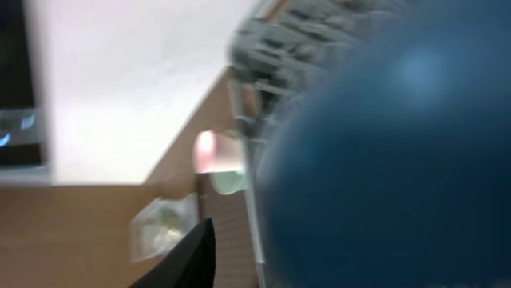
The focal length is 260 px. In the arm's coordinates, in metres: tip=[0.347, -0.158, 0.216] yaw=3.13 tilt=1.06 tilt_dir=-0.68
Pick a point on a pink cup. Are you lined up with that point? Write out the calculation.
Pink cup: pixel (217, 148)
Where the gripper would land, going straight down: (465, 205)
Error right in the picture ≈ -0.319 m
Error up in the picture ≈ 0.076 m
Picture right, in the arm's axes = (cos(yaw), sin(yaw)) = (cos(3.13), sin(3.13)) = (-1.000, 0.012)
Picture up, in the arm's axes = (-sin(yaw), cos(yaw)) = (-0.012, -1.000)
Move = error right × picture right + error up × picture up = -0.319 × (-1.000, 0.012) + 0.076 × (-0.012, -1.000) = (0.318, -0.080) m
New position = tip + move = (0.347, -0.158) + (0.318, -0.080) = (0.665, -0.238) m
Distance to move = √(0.318² + (-0.080)²) = 0.328 m
Lined up (within 0.02 m)? 0.328 ≥ 0.02, so no
